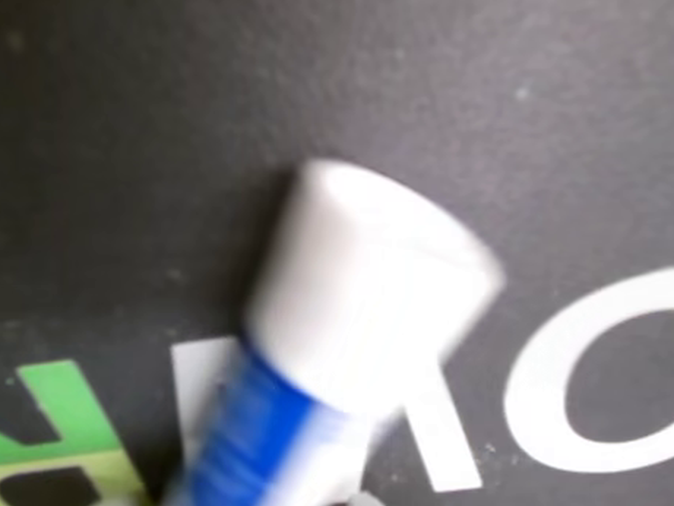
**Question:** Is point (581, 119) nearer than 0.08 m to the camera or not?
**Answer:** Yes

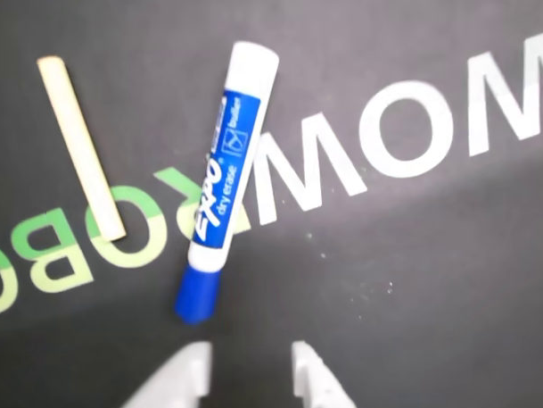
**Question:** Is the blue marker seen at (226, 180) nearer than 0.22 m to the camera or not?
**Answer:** Yes

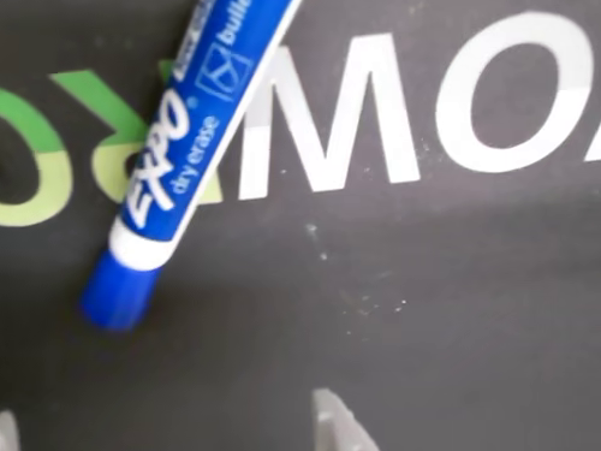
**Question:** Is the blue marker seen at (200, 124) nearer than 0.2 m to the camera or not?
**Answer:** Yes

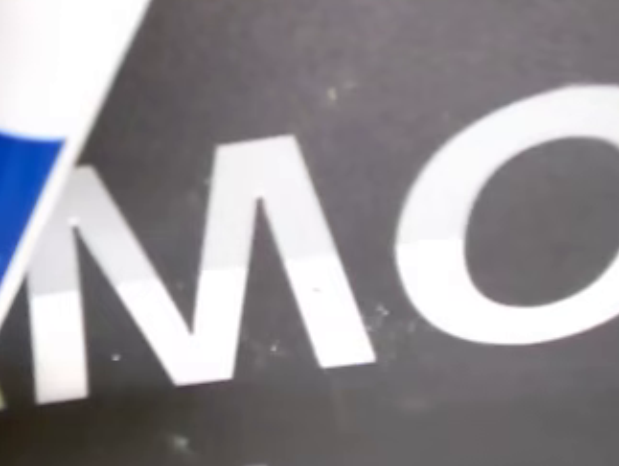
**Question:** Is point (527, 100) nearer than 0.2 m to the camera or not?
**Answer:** Yes

